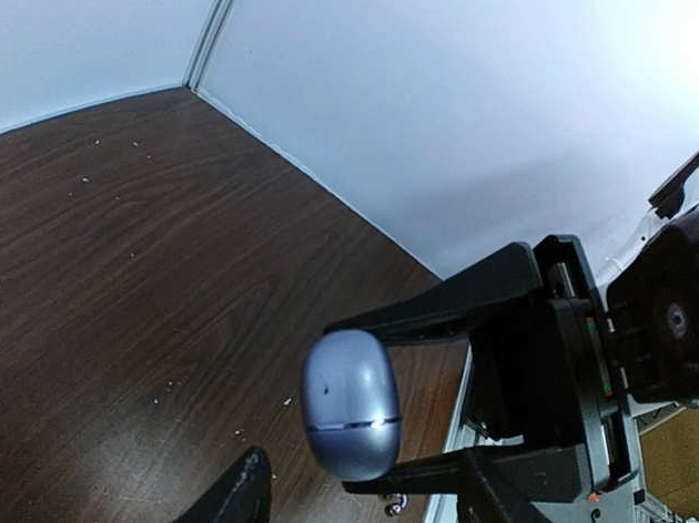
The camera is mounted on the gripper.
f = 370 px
Prompt: what is distance of the spot at pixel (675, 411) to the camera
Response: roughly 1.925m

Prompt: what's the gap in depth from the spot at pixel (160, 154) to the spot at pixel (293, 55)
Response: roughly 0.128m

Prompt: Depth estimate for the spot at pixel (466, 98), please.
Response: roughly 0.537m

Prompt: Say how far the spot at pixel (675, 411) is from the spot at pixel (409, 500).
Response: roughly 3.033m

Prompt: If I drew a straight line from the spot at pixel (305, 337) to the spot at pixel (466, 98), how long would it be?
Response: roughly 0.437m

Prompt: What distance is the spot at pixel (409, 500) from the camera at?
Response: roughly 0.320m

Prompt: Could you work out the distance between the spot at pixel (484, 484) and the spot at pixel (293, 55)?
Response: roughly 0.697m

